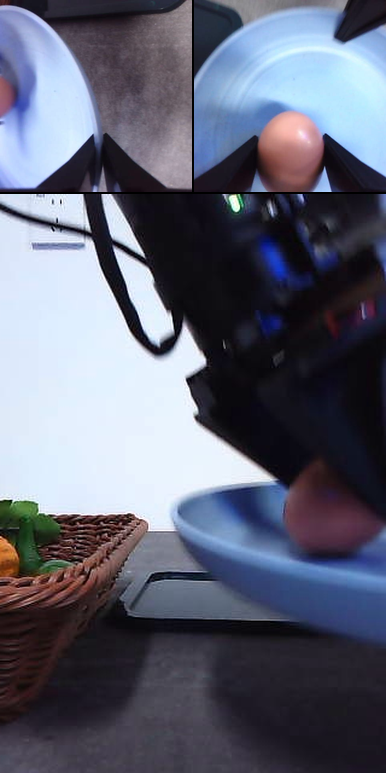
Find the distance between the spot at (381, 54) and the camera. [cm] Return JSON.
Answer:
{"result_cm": 17.1}
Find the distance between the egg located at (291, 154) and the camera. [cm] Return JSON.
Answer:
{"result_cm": 10.1}
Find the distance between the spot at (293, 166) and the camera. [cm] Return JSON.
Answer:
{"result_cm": 9.9}
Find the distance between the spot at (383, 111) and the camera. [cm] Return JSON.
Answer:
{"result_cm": 17.0}
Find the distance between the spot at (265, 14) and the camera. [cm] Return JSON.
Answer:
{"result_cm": 24.1}
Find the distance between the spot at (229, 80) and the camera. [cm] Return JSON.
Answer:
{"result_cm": 15.1}
